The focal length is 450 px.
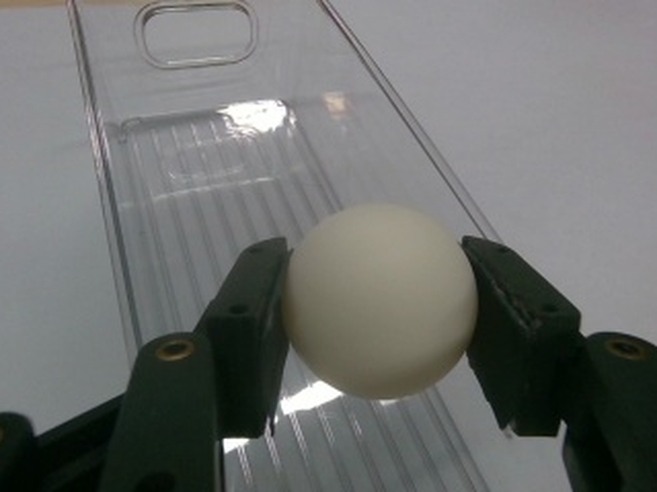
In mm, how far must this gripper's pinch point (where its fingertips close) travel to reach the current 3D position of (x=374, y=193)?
122

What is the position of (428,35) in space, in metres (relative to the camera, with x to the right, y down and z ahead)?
(0.073, -0.154, 0.324)

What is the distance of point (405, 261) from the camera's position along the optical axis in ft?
0.24

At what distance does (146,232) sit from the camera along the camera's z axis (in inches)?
7.74

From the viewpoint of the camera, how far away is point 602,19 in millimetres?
380

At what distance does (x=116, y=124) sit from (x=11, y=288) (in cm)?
9.7

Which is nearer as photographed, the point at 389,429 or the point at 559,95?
the point at 389,429

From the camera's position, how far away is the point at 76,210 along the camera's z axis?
0.20 meters

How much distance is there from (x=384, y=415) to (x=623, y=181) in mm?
211

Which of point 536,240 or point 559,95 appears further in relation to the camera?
point 559,95

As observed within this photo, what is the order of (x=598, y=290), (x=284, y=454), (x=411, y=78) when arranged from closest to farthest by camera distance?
(x=284, y=454)
(x=598, y=290)
(x=411, y=78)

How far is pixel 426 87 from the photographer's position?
0.946ft

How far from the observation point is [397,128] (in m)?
0.26

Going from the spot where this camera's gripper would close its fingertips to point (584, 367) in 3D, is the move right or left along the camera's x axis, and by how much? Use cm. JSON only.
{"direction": "right", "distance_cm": 2.4}

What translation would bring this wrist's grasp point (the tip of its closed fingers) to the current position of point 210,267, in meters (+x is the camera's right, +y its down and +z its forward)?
(-0.061, 0.002, 0.078)

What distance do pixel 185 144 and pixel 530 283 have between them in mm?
200

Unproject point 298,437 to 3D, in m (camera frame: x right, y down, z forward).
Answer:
(-0.011, 0.069, 0.160)

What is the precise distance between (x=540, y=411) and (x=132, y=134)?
0.23 m

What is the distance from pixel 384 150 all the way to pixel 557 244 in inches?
4.08

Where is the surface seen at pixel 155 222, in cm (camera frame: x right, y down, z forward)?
(-7.8, -1.1, 20.0)

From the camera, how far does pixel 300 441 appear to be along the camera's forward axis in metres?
0.16

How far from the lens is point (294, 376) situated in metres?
0.17

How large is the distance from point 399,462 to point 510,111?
22.8 centimetres

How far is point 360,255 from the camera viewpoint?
74mm

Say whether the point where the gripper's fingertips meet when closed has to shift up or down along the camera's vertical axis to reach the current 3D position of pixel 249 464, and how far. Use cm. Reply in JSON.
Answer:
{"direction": "down", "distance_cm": 6.8}

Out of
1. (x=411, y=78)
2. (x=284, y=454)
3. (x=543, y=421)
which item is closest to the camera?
(x=543, y=421)

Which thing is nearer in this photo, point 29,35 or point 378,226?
point 378,226
